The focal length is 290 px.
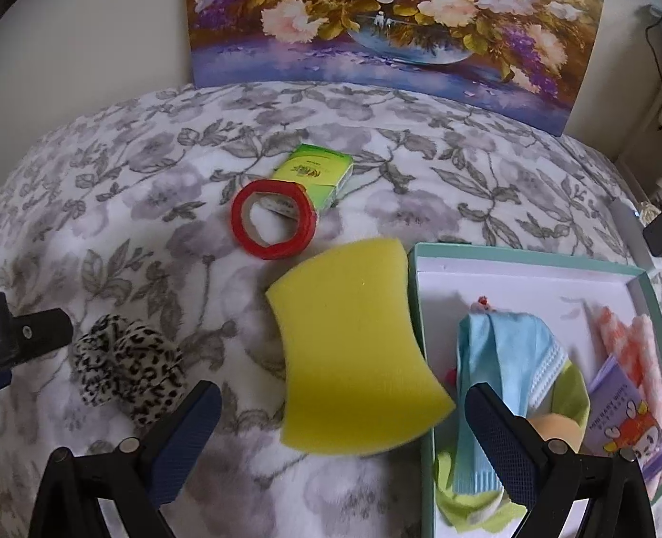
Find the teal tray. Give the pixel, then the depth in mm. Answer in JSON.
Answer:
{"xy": [526, 257], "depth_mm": 176}

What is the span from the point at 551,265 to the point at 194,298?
0.263 metres

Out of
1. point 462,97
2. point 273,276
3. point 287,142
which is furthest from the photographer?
point 462,97

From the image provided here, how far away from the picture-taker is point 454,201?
0.771 ft

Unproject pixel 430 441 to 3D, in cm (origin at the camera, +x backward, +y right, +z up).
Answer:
(-11.2, 4.6, -7.9)

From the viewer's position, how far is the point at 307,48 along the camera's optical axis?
0.319 m

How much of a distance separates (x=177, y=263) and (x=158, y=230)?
0.045 metres

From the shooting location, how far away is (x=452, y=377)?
15.0cm

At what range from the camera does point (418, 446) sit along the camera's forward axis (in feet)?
0.447

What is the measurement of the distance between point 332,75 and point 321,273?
0.344 meters

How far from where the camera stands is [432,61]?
12.37 inches

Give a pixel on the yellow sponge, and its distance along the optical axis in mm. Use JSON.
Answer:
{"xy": [350, 347], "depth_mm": 123}

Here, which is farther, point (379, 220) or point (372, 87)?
point (372, 87)

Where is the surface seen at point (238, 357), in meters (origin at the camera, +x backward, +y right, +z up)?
(-0.161, -0.055, -0.051)

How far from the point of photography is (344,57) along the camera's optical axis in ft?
1.072

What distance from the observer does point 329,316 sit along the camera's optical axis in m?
0.133

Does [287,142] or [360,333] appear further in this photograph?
[287,142]

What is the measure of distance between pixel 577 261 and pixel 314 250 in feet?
0.700

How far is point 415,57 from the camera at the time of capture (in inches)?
12.39
